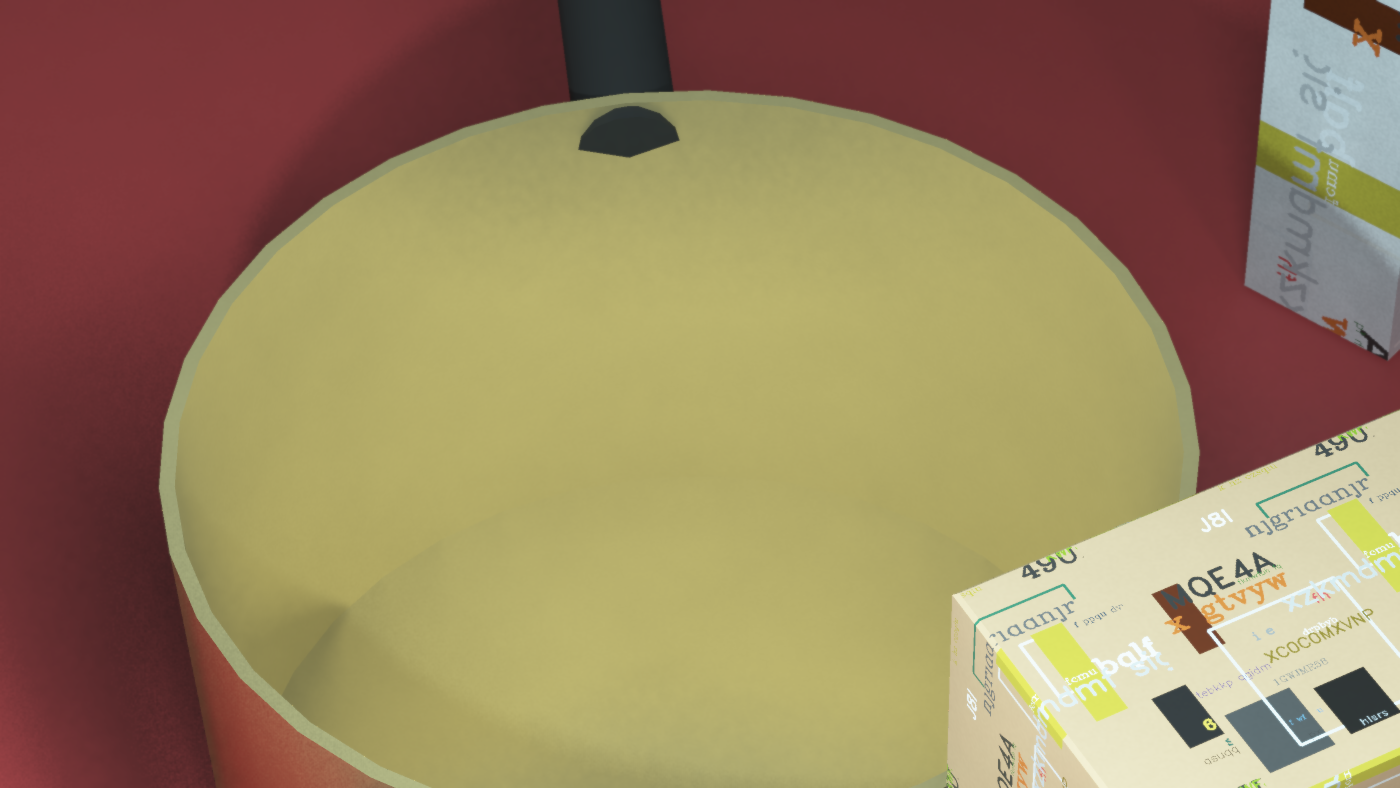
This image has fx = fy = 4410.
### Tell me the distance from the camera to pixel (x=46, y=488).
A: 100.3 cm
B: 162.4 cm
C: 38.2 cm
D: 61.9 cm
A: 100.3 cm

### Tell me the distance from the camera to pixel (x=385, y=407).
A: 94.5 cm
B: 151.1 cm
A: 94.5 cm

### Tell me the distance from the camera to pixel (x=1077, y=186).
A: 74.7 cm
B: 106.5 cm
C: 216.5 cm
D: 151.9 cm
B: 106.5 cm

